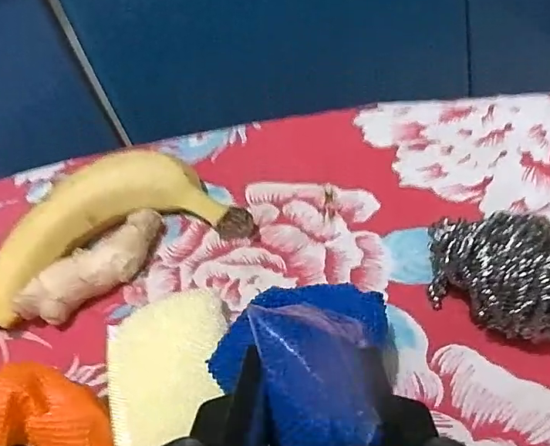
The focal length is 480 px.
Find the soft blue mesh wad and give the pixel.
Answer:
(318,393)

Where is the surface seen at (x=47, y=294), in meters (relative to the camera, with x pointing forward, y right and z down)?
(0.222, -0.118, 0.036)

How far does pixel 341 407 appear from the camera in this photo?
9.0cm

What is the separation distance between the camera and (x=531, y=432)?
0.434 feet

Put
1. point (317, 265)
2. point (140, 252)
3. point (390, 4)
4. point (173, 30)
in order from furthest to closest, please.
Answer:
point (390, 4) > point (173, 30) > point (140, 252) > point (317, 265)

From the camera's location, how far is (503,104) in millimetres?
252

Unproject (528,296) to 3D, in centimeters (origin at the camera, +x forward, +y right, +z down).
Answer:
(13.6, 8.2, 2.4)

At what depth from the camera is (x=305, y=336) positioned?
0.351 ft

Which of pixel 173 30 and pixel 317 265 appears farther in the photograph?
pixel 173 30

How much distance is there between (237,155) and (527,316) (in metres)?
0.19

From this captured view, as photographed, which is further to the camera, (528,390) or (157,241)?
(157,241)

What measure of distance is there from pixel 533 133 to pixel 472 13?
0.42 meters

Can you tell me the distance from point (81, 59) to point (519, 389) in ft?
1.50

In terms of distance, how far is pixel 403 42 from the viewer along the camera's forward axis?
55.0cm

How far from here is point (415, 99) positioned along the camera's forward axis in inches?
24.16

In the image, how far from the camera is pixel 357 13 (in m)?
0.50

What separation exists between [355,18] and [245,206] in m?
0.36

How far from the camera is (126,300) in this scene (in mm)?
229
